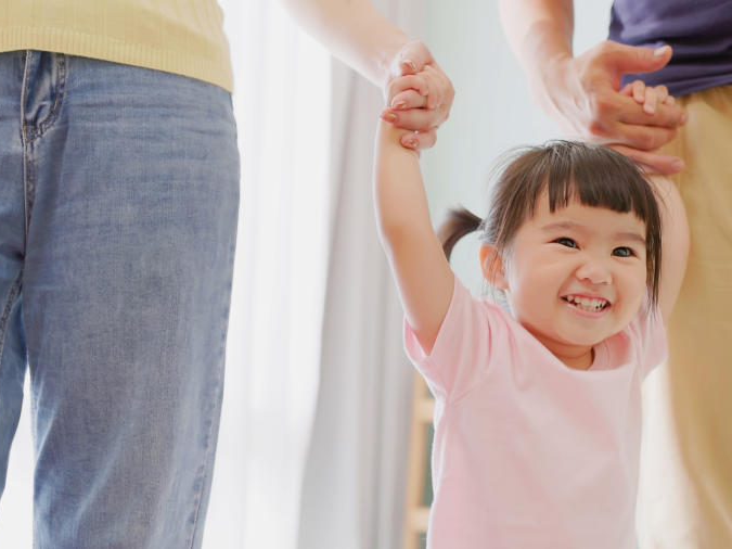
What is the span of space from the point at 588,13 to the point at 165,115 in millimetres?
1933

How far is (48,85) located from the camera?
88cm

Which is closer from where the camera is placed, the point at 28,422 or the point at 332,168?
the point at 28,422

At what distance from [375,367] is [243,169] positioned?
0.73 m

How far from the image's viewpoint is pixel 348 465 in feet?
8.15

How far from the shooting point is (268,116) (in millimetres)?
2348

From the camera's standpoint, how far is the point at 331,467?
248cm

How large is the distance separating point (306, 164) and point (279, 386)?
609 mm

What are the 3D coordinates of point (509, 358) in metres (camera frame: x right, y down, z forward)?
(0.16, 0.09, 0.98)

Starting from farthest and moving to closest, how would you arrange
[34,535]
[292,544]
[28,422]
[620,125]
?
[292,544] > [28,422] > [620,125] > [34,535]

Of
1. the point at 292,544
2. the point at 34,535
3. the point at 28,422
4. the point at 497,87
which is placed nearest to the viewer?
the point at 34,535

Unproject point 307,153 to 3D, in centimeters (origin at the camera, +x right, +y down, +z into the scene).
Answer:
(-16, -33, 247)

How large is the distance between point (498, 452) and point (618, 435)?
15cm

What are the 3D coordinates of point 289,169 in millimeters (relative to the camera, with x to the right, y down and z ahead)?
(-203, -276, 2385)

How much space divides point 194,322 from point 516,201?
0.40m

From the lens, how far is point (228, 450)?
223cm

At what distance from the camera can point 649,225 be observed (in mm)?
1051

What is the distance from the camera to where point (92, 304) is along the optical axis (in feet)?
2.82

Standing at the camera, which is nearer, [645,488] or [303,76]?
[645,488]

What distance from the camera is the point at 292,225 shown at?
2424 millimetres

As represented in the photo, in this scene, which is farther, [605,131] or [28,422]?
[28,422]

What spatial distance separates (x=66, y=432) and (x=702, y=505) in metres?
0.72

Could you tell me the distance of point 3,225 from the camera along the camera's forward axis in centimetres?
87
